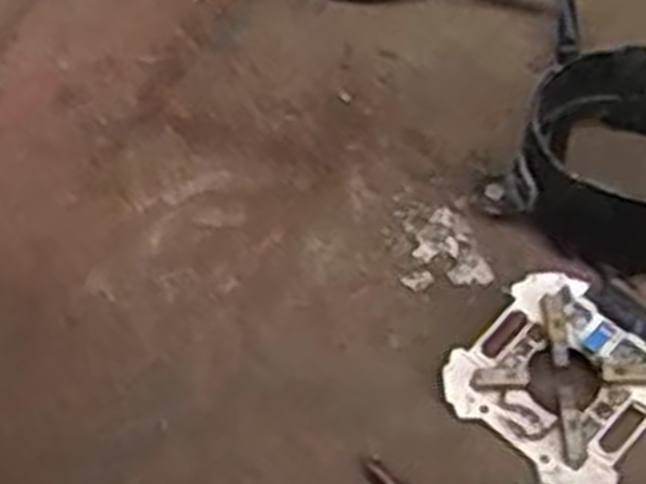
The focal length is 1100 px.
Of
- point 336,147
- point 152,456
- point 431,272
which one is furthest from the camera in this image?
point 336,147

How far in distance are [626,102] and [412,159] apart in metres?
0.123

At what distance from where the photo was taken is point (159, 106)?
70.0 centimetres

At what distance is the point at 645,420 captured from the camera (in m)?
0.545

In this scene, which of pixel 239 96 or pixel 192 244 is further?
pixel 239 96

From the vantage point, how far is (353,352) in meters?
0.580

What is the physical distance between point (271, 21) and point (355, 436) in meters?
0.323

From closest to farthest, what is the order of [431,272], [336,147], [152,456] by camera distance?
[152,456]
[431,272]
[336,147]

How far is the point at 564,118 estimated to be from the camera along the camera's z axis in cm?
65.2

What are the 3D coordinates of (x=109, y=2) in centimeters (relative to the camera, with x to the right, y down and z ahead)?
(-15.1, -17.1, 76.4)

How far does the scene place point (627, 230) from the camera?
1.900 feet

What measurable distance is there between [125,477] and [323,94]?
0.923ft

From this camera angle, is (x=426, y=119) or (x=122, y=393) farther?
(x=426, y=119)

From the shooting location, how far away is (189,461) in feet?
1.780

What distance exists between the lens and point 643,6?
744 mm

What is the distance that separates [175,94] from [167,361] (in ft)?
0.671

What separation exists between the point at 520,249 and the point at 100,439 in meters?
0.248

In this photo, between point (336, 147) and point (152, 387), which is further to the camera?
point (336, 147)

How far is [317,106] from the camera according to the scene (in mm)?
693

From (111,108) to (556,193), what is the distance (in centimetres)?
28.4

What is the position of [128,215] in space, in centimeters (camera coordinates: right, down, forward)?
(-11.5, -1.5, 64.4)

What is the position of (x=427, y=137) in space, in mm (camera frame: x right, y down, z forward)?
(61, -63, 674)

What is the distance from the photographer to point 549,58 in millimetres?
726
